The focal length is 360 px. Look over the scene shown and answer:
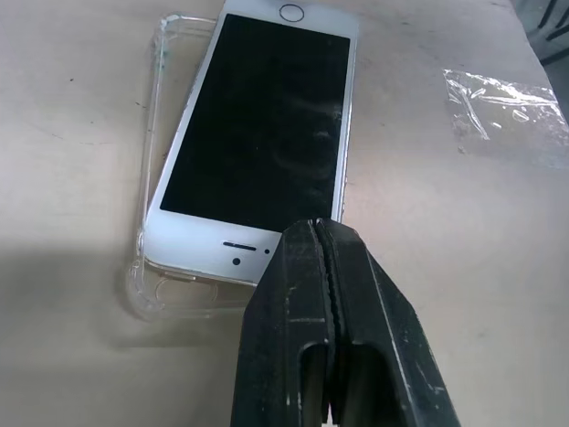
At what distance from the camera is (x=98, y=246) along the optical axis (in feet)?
0.317

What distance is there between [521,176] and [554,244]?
0.103 feet

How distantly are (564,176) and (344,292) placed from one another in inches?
5.63

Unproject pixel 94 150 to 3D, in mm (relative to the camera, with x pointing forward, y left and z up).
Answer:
(110, 59, 20)

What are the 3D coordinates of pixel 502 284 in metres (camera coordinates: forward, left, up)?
(0.119, -0.073, -0.024)

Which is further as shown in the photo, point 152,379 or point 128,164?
point 128,164

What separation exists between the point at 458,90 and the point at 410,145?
0.051m

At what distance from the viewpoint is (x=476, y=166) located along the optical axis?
0.477 feet

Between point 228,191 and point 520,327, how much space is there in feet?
0.328

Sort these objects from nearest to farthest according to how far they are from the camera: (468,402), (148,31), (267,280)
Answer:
(267,280)
(468,402)
(148,31)

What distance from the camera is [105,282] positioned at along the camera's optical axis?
9.3 cm

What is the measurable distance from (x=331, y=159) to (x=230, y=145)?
0.034 metres

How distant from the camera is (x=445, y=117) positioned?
6.17 inches

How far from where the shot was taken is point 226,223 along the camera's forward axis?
0.103 metres

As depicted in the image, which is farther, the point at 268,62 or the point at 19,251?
the point at 268,62

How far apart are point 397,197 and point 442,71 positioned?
84mm

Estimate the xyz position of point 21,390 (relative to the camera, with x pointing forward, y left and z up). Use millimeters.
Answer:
(77, 58, -39)

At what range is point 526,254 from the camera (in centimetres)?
12.7

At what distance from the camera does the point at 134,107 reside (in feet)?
0.397

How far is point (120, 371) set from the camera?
0.274 ft

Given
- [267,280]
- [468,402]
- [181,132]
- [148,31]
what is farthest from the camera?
[148,31]

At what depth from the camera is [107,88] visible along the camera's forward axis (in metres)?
0.123

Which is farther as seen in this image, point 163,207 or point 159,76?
point 159,76
